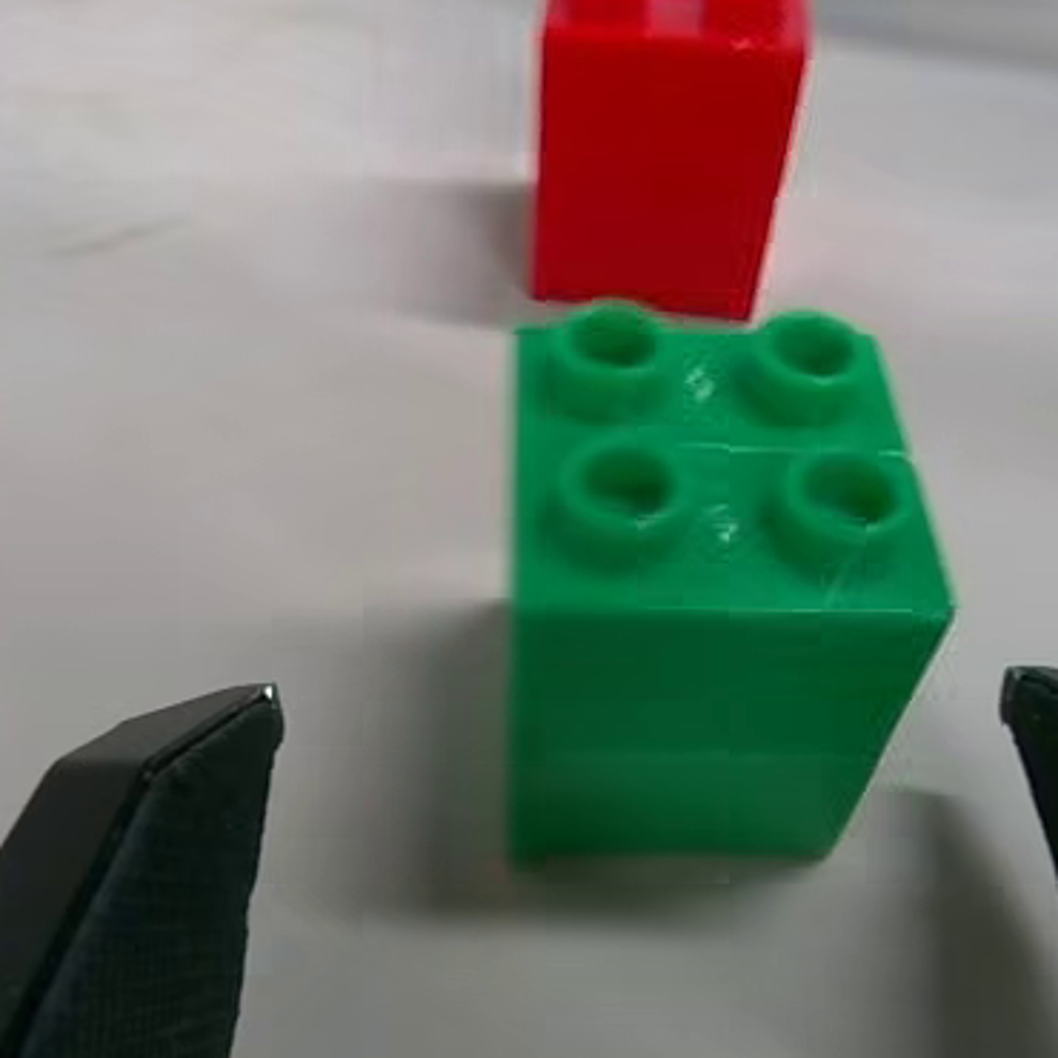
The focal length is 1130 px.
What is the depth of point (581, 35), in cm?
13.3
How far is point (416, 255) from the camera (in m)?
0.173
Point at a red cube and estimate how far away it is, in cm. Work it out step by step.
Position in the image: (670, 67)
Endpoints: (543, 134), (788, 145)
Span in the image = √((788 - 543)² + (145 - 134)²) = 245 px
True span ≈ 3.1 cm
Depth = focal length · true span / span in the image = 1130 · 3.1 / 245 = 14.3 cm
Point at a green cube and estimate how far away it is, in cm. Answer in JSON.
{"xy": [733, 599], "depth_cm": 8.4}
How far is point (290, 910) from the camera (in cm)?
10.4
